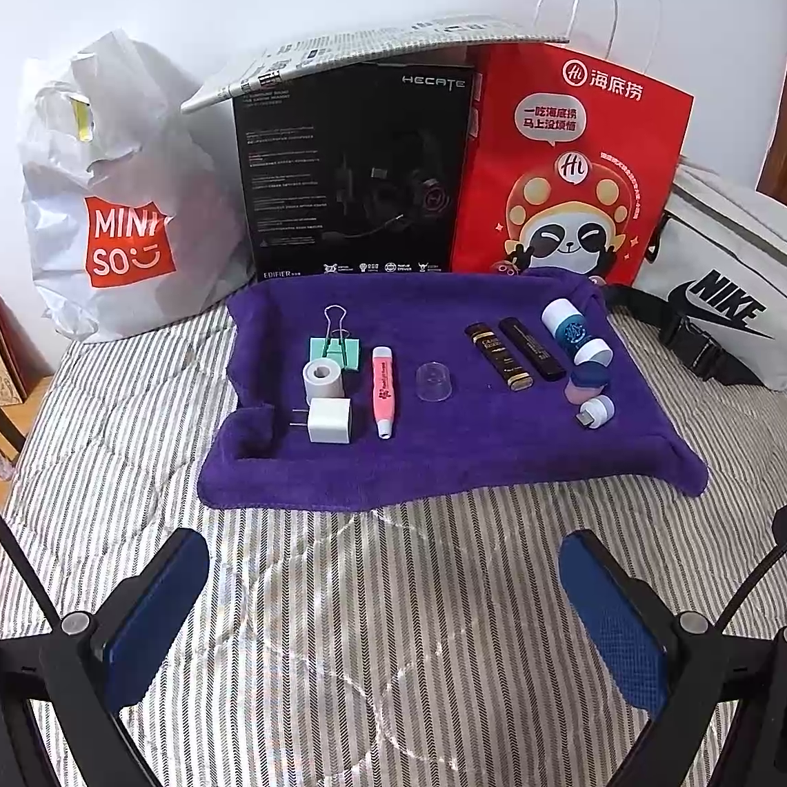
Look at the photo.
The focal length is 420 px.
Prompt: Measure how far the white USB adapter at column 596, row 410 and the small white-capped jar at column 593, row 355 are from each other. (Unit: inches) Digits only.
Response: 2.2

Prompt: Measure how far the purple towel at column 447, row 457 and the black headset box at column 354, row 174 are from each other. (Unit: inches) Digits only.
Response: 10.6

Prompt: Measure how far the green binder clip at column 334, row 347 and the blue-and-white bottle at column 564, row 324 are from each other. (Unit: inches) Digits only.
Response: 8.3

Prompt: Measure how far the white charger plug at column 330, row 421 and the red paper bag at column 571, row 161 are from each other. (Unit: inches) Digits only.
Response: 13.0

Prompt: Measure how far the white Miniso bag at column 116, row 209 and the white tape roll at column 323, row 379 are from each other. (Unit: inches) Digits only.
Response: 9.0

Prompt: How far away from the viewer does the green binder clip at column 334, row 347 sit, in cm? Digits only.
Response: 34.8

